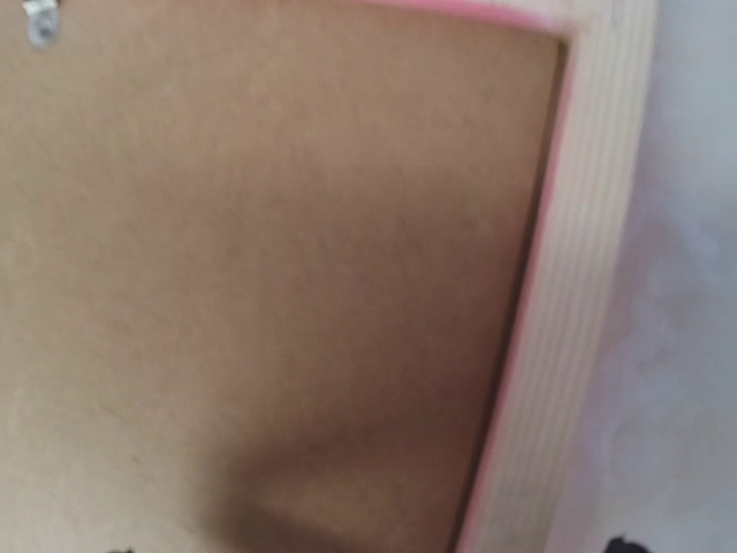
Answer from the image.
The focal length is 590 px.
> 27cm — is the point at (290, 338) closer than that to the camera?
A: Yes
B: No
A
> Tell me how far into the scene the point at (465, 369) sits, measured from the camera.
A: 21.6cm
B: 10.9cm
B
> Tell me how far into the scene the point at (32, 478) sits, measured from the camera.
A: 3.1cm
B: 12.1cm
C: 6.1cm
B
> How far is the point at (305, 211) from me, looking through this camera?
A: 11.6cm
B: 18.9cm
A
> Could you estimate how far the point at (259, 128) is from the camera?
A: 19.0cm
B: 7.4cm
C: 11.8cm
C
> Depth to the point at (428, 286), please.
A: 6.3cm
B: 11.1cm
C: 3.6cm
D: 2.0cm
B
> how far away is the point at (168, 46) from the camera in this shot
A: 122.9cm
B: 26.2cm
C: 12.1cm
D: 56.8cm
C
